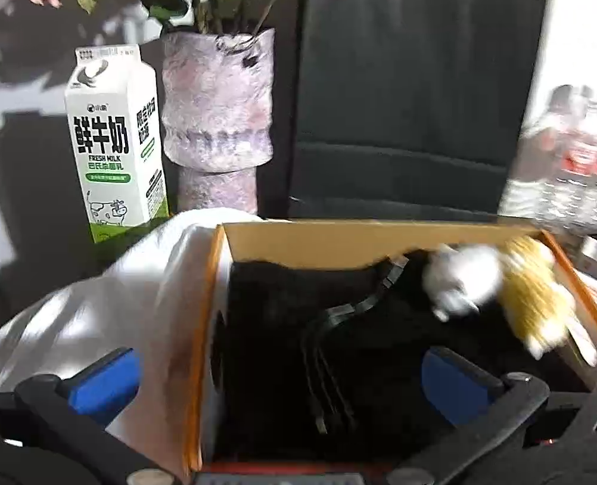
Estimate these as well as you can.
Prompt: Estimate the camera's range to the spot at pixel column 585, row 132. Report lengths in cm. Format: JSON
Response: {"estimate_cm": 49.3}

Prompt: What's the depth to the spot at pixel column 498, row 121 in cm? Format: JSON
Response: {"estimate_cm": 41.6}

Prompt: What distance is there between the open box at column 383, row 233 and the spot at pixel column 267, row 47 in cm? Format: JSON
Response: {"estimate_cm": 20.9}

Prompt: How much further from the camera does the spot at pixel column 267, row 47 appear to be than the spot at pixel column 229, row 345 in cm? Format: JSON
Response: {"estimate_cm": 8.1}

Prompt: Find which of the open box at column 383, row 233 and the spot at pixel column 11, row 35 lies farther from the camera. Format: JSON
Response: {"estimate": "spot at pixel column 11, row 35"}

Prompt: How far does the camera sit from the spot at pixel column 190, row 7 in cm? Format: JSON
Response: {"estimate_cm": 36.5}

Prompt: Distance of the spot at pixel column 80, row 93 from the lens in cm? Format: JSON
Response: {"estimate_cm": 35.0}

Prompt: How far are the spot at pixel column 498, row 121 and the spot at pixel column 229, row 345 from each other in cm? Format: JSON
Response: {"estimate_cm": 34.1}

